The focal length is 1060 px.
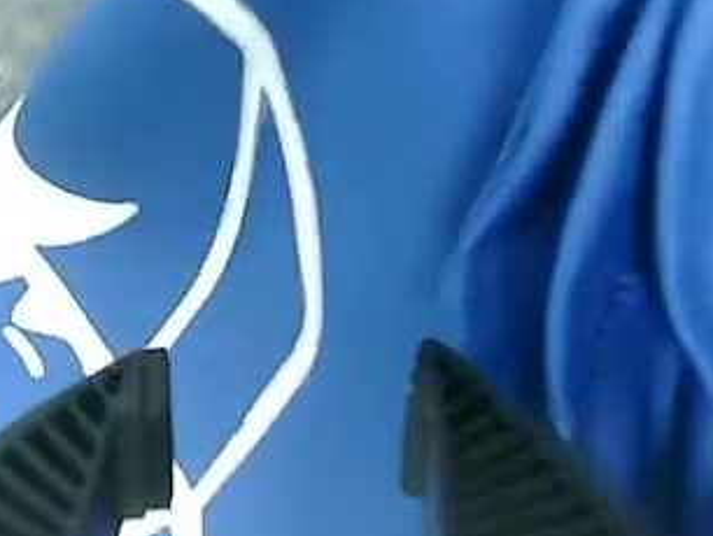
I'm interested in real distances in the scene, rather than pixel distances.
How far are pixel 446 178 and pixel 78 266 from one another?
0.201 feet

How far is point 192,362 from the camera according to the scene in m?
0.173

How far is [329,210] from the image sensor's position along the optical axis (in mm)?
167

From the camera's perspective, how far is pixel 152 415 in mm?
122

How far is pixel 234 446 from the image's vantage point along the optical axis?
0.176 meters

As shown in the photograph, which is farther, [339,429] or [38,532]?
[339,429]

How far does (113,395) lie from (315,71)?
65 millimetres

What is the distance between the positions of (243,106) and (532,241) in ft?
0.160

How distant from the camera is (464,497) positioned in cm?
10.5

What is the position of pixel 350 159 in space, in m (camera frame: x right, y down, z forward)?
(-0.001, -0.017, 0.165)

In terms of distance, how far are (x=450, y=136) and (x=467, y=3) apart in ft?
0.066

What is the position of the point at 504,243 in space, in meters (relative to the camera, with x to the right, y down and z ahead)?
(0.022, -0.004, 0.166)

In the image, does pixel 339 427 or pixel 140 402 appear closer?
pixel 140 402

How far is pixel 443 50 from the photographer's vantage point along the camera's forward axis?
0.162 metres

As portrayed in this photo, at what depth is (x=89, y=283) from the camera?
0.563 feet

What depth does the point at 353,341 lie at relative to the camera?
17.2cm

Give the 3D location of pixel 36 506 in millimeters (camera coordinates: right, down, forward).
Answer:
(-31, 23, 101)

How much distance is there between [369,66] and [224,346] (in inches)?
1.99

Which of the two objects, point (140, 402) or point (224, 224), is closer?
point (140, 402)

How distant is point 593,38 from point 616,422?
0.187 feet

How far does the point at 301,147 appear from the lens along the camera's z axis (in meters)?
0.165
